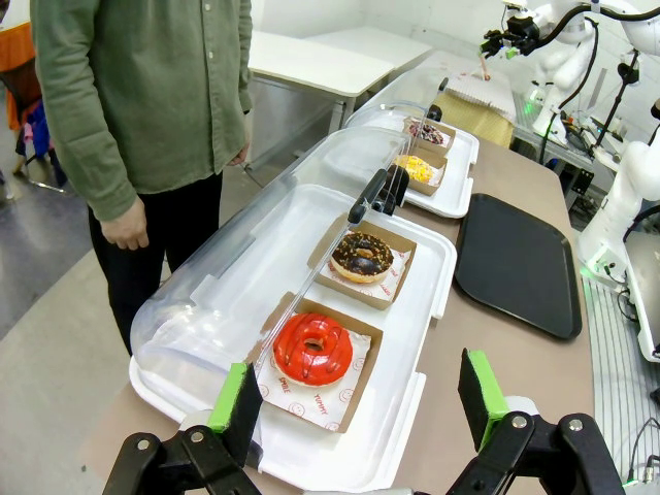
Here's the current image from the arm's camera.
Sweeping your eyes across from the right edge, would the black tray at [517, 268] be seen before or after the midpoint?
Before.
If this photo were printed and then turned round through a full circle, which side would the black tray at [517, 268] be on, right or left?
Right.
